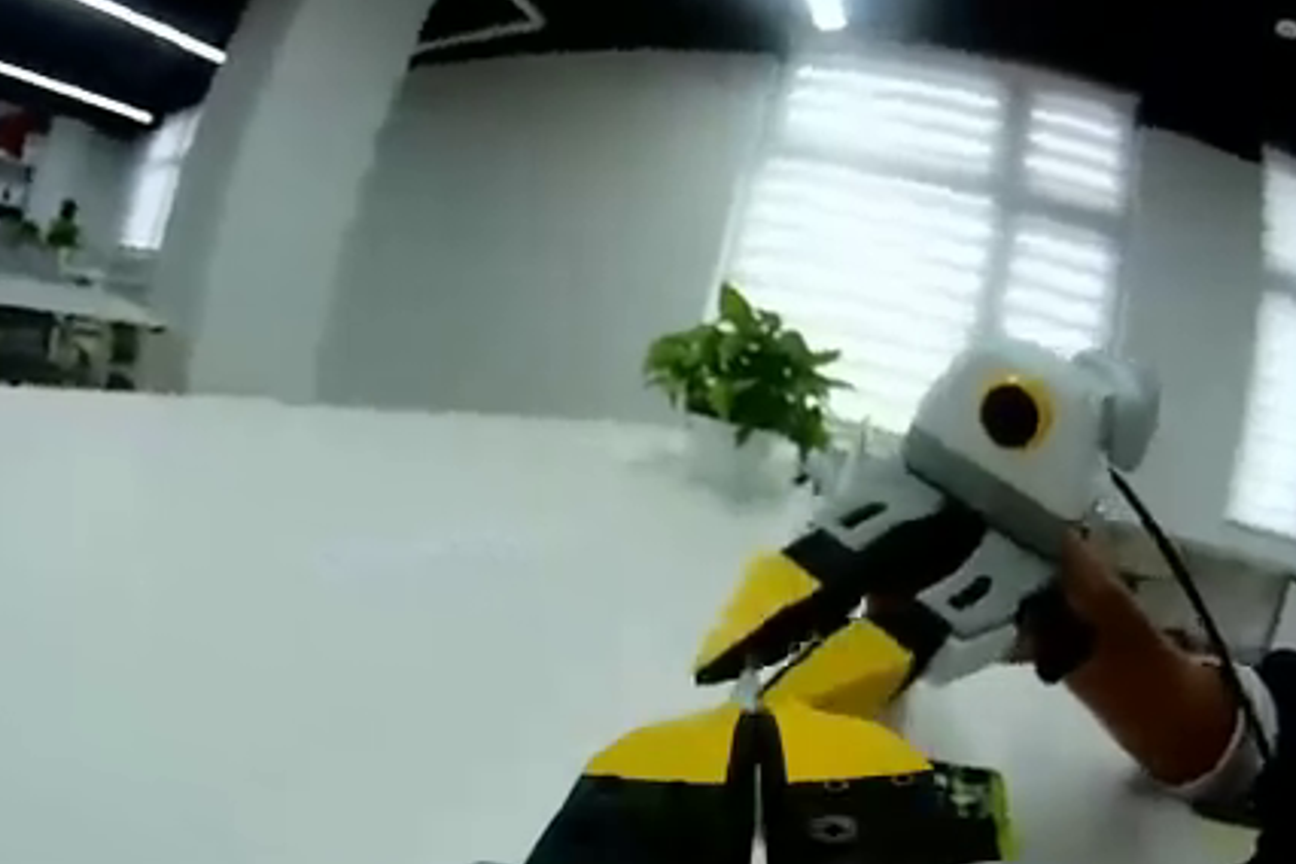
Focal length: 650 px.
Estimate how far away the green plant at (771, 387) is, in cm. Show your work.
True size ≈ 32.1 cm
Edges: (680, 332), (826, 420)
Apparent size = √((826 − 680)² + (420 − 332)²) = 170 px
Depth = focal length × true size ÷ apparent size = 650 × 32.1 ÷ 170 = 122.7 cm
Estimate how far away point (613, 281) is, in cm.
279.2
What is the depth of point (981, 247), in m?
2.460
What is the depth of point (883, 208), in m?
2.559
